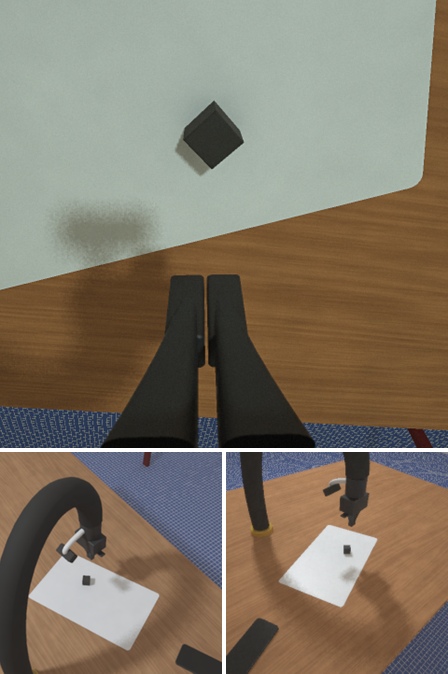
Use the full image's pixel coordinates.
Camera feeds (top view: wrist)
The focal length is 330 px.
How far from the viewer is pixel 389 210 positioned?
0.257 m

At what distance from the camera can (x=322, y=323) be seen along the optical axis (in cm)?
32.4

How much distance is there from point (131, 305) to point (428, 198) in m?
0.257

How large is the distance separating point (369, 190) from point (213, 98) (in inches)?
5.16

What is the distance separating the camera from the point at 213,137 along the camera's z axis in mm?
190

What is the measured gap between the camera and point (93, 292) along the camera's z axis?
0.932ft

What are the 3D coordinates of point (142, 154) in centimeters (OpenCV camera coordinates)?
(-5.5, -4.7, 21.9)

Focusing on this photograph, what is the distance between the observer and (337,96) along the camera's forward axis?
0.681 ft

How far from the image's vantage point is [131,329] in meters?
0.313

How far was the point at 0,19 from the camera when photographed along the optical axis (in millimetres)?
172

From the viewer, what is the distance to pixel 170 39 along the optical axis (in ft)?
0.602

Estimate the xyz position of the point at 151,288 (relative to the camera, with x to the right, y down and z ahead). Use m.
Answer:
(-0.064, 0.057, 0.286)

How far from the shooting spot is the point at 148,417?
0.061m

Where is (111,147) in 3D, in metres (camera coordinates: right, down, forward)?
(-0.075, -0.051, 0.214)

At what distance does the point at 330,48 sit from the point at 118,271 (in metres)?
0.221
